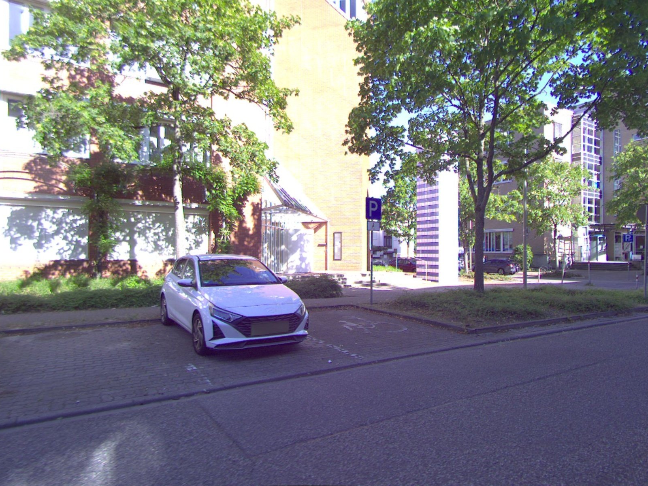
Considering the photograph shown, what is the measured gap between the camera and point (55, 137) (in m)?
9.45

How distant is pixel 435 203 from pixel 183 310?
18790 millimetres

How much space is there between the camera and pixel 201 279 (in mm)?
6419

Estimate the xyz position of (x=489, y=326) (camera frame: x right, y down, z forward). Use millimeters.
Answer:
(3362, 1631, 8231)

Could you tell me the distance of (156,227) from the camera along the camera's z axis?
53.3ft

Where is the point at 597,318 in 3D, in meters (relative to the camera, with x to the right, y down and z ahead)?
(6.60, 1.75, 9.86)

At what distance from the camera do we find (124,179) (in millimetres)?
14119

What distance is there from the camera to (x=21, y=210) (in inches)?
543

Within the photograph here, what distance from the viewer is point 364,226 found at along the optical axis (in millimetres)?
26742

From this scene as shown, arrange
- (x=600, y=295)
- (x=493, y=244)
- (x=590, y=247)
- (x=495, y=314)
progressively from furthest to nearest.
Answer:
(x=493, y=244)
(x=590, y=247)
(x=600, y=295)
(x=495, y=314)

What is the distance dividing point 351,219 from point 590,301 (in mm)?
14873

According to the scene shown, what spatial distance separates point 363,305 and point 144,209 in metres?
10.3

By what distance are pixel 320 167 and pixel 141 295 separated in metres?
16.0

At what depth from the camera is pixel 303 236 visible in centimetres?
2196

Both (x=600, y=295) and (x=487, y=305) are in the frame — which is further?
(x=600, y=295)

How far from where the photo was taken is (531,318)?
9.06 meters

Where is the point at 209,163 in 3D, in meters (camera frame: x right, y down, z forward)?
(-4.77, -3.21, 16.52)

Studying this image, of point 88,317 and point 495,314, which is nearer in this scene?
point 88,317

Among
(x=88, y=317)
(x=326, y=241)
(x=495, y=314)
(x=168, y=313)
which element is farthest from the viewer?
(x=326, y=241)

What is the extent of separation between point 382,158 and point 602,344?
22.7 ft

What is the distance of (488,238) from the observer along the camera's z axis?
4748 centimetres

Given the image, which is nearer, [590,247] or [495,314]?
[495,314]

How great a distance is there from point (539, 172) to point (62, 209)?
32808 millimetres
